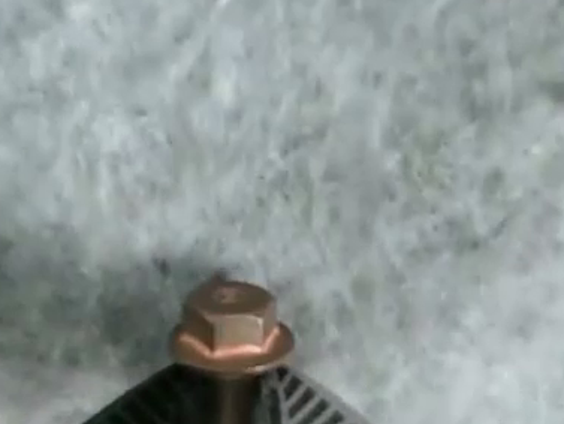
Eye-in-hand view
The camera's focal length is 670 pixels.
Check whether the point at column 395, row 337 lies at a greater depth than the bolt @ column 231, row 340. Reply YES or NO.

YES

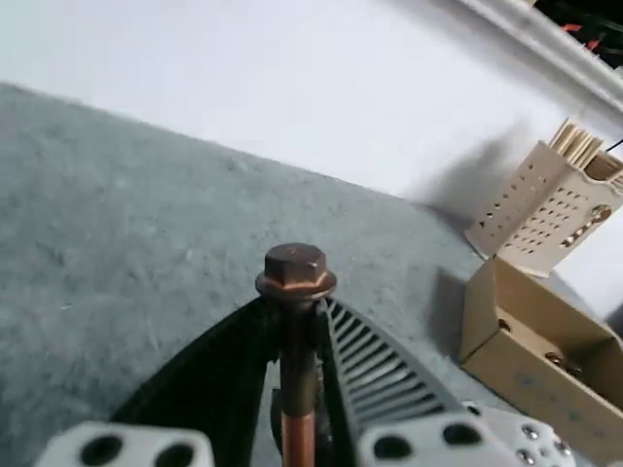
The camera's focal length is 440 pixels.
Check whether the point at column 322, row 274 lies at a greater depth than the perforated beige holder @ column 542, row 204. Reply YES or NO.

NO

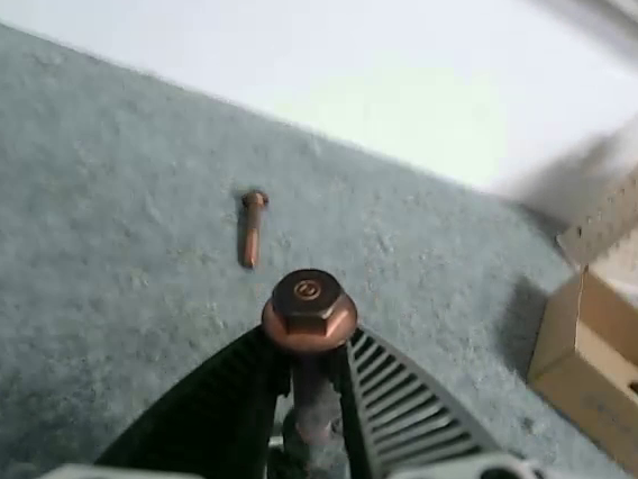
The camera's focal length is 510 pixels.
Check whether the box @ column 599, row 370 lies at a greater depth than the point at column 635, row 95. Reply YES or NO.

NO

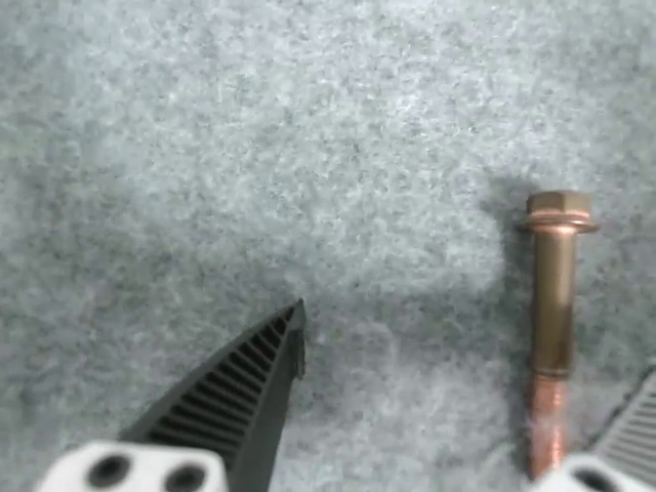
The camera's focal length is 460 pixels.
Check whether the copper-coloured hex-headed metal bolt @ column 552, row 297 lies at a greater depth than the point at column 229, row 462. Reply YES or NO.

YES

